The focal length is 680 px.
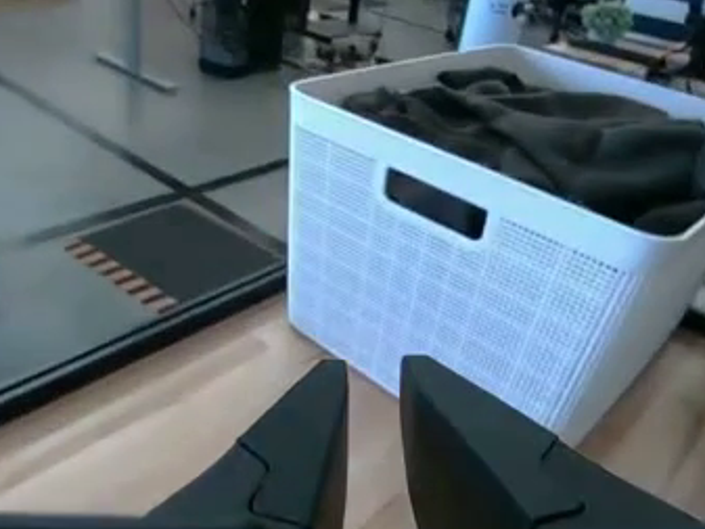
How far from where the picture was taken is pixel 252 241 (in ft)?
8.651

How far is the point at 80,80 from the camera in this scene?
3.899 metres

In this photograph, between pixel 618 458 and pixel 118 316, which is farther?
pixel 118 316

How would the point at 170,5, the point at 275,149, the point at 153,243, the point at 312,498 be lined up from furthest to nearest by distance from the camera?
the point at 170,5
the point at 275,149
the point at 153,243
the point at 312,498

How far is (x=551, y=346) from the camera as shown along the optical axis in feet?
1.471

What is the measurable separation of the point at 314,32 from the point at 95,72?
1.713 metres

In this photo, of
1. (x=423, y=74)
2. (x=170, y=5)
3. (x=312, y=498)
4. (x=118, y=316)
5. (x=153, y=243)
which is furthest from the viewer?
(x=170, y=5)

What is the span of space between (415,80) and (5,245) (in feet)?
6.963

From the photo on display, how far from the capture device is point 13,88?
3652mm

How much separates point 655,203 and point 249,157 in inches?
116.25

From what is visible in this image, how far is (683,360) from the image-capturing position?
26.88 inches

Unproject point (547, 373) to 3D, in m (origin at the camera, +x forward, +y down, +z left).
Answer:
(0.457, 0.072, -0.127)

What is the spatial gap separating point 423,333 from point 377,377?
0.236ft

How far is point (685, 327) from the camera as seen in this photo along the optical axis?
2.407 ft

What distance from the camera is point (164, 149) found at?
3.272 metres

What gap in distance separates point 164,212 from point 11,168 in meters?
0.756

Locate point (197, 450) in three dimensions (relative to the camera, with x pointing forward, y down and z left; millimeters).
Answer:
(484, 136, 113)

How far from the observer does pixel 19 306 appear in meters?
2.057

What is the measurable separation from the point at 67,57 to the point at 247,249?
2.538 metres

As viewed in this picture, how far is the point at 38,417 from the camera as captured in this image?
485mm

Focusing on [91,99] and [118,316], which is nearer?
[118,316]

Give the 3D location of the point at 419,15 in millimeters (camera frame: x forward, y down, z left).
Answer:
(5499, -1992, -522)

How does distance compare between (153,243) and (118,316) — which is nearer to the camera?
(118,316)
